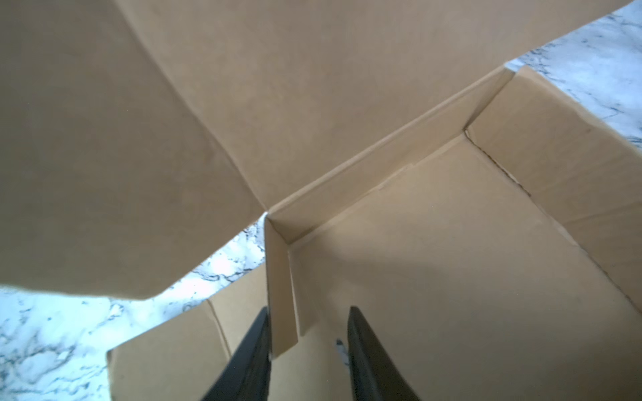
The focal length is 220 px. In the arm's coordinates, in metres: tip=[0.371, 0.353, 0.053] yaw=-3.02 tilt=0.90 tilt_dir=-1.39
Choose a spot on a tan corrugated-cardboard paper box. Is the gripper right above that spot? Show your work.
Tan corrugated-cardboard paper box: pixel (446, 191)
Where the gripper would land: (319, 319)
Error right in the image ≈ 0.087 m
Error up in the image ≈ 0.073 m
Image right, in the arm's axes = (cos(yaw), sin(yaw)) = (cos(-3.02), sin(-3.02)) = (-0.993, -0.121)
Image up, in the arm's axes = (-sin(yaw), cos(yaw)) = (0.121, -0.993)
Move = error right × image right + error up × image up = 0.087 × (-0.993, -0.121) + 0.073 × (0.121, -0.993) = (-0.078, -0.083) m
Goal = tip + move = (0.371, 0.353) + (-0.078, -0.083) = (0.293, 0.270) m
Length of the move = √((-0.078)² + (-0.083)²) = 0.114 m
Lined up (within 0.02 m)? 0.114 ≥ 0.02, so no
